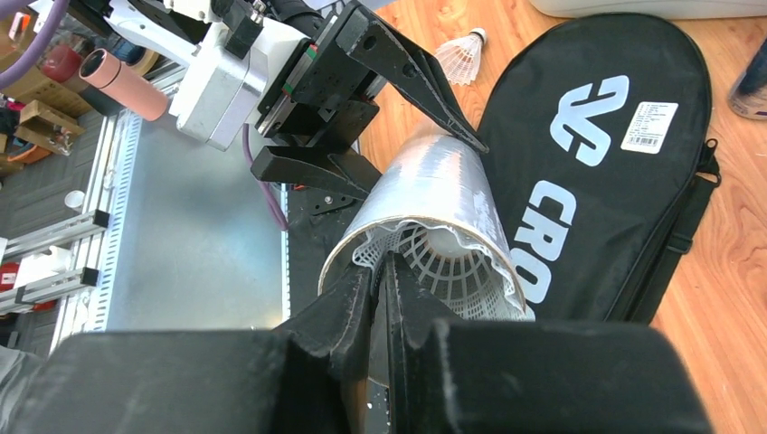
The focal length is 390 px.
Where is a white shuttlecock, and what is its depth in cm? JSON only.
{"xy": [459, 53], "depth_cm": 49.8}
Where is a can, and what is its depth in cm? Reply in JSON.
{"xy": [746, 99], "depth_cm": 36.9}
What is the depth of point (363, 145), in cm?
55.7
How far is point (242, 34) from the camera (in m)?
0.154
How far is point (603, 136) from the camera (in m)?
0.424
